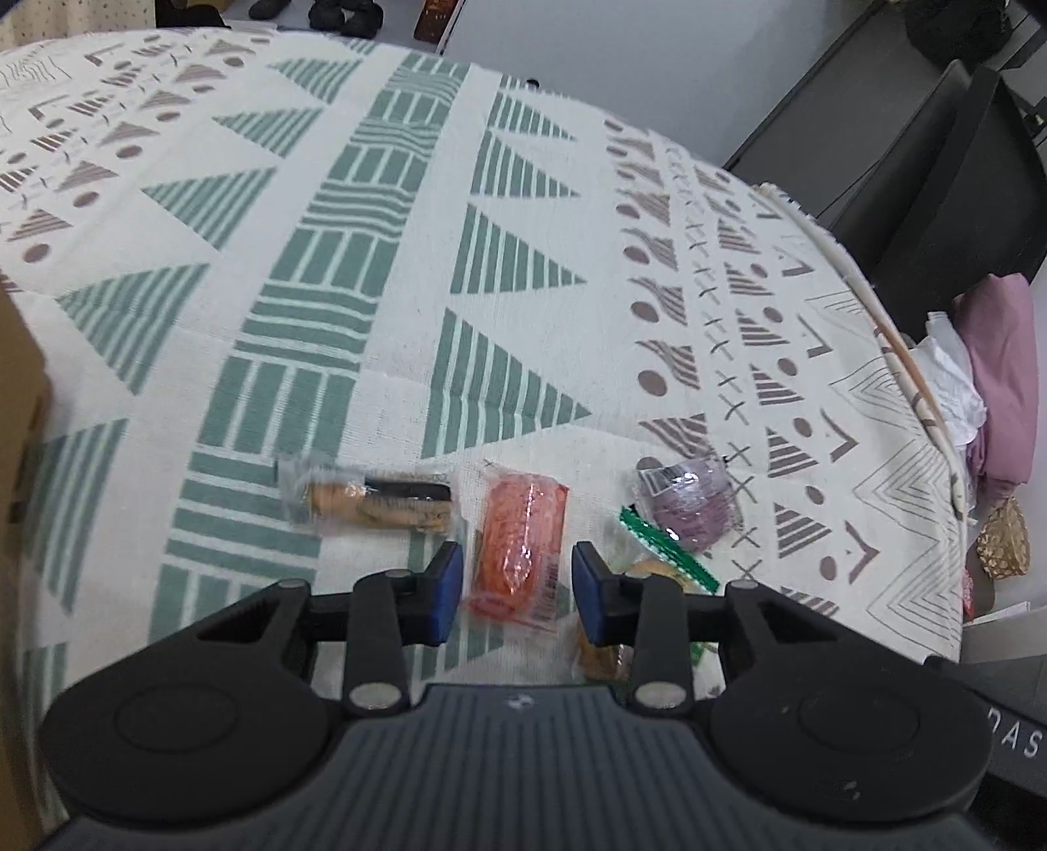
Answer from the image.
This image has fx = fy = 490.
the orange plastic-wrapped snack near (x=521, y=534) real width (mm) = 28
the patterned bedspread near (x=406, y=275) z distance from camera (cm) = 20.6
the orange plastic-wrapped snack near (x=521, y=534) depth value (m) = 0.162
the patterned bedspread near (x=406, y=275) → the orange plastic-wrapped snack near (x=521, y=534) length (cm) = 12.4
